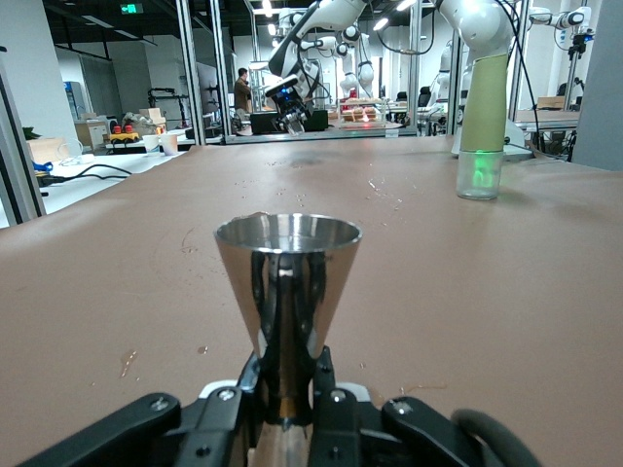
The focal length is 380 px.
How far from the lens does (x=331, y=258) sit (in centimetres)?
10.1

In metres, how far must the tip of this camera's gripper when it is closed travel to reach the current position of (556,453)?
0.146

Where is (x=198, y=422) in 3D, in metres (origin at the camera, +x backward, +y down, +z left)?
(-0.102, 0.050, 0.032)

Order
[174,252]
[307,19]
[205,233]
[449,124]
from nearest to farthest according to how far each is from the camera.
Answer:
[174,252] < [205,233] < [307,19] < [449,124]

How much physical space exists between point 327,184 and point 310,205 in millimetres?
174

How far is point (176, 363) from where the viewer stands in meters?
0.274

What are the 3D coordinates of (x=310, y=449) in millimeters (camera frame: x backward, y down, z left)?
(-86, 49, 1)

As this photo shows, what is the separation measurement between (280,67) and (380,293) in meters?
1.163

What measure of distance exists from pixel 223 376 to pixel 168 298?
14.1cm

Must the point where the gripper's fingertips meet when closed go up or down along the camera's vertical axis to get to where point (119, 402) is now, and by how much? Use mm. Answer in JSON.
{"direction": "down", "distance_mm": 43}

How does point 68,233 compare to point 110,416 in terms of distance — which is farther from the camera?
point 68,233

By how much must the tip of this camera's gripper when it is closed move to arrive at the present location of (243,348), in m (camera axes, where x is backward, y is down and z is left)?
(-0.123, 0.022, 0.043)

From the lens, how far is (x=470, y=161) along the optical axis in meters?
0.660

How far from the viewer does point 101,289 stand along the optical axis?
39.2 centimetres

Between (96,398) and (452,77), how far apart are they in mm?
1824

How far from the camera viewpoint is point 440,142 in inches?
59.16

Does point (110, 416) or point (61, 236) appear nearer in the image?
point (110, 416)

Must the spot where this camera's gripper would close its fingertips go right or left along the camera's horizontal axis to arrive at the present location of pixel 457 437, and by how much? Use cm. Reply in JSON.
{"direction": "right", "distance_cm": 4.8}

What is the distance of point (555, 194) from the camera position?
67.0cm

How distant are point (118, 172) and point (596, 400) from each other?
4.193ft

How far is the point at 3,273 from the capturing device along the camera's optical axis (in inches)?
17.41

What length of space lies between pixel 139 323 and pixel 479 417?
0.288 m

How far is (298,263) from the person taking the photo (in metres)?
0.098

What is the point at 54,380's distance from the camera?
26.1 cm

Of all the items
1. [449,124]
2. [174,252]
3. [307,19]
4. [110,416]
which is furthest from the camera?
[449,124]

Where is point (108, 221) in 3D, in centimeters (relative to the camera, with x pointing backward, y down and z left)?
(-63.7, -2.8, 35.0)

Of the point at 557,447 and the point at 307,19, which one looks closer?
the point at 557,447
